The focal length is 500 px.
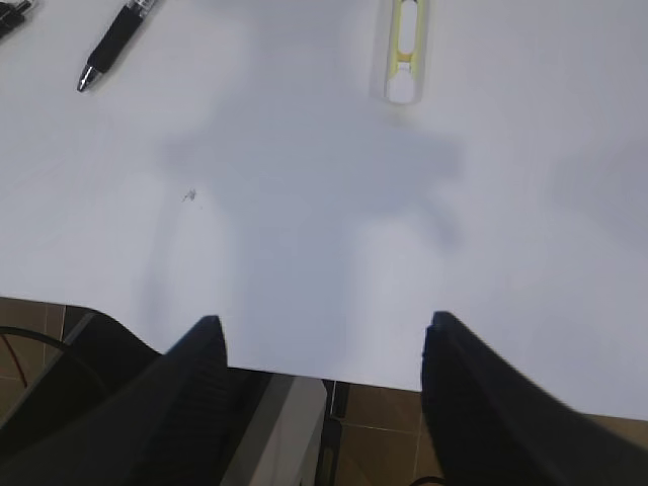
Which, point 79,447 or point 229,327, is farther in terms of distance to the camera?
point 229,327

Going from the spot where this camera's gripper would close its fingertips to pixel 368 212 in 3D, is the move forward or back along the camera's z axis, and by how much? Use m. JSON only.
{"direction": "forward", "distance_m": 0.156}

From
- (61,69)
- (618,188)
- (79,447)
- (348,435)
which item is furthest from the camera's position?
(348,435)

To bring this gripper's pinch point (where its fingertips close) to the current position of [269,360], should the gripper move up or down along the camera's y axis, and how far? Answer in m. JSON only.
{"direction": "down", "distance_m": 0.054}

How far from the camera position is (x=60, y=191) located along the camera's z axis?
0.961ft

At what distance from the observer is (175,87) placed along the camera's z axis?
0.929ft

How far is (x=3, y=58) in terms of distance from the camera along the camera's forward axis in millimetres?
292

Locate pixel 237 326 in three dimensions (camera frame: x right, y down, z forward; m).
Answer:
(-0.051, 0.060, 0.288)

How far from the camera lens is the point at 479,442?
0.084 meters

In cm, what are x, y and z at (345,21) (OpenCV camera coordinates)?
(1.1, -11.0, 27.2)

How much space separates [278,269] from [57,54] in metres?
0.178

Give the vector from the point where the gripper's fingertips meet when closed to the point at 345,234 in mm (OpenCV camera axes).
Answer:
(13, -19, 158)

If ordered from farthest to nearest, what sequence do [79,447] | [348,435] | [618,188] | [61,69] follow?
[348,435]
[61,69]
[618,188]
[79,447]

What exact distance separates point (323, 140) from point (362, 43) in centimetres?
5.6

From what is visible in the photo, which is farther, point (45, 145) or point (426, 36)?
point (45, 145)

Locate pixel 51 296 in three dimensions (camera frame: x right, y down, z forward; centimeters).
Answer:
(-16.3, 4.3, 29.8)

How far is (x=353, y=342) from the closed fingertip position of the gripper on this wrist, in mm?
168

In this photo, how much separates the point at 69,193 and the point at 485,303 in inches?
9.70

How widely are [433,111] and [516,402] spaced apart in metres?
0.213

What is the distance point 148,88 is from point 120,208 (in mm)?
70

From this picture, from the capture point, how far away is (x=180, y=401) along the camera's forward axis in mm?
87

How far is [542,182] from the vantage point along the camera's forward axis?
26.8 centimetres

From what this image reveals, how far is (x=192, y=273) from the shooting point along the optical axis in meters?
0.289

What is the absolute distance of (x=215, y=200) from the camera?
0.285 metres

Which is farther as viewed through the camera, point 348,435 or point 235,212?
point 348,435

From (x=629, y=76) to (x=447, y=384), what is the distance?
0.772 ft

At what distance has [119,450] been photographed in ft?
0.222
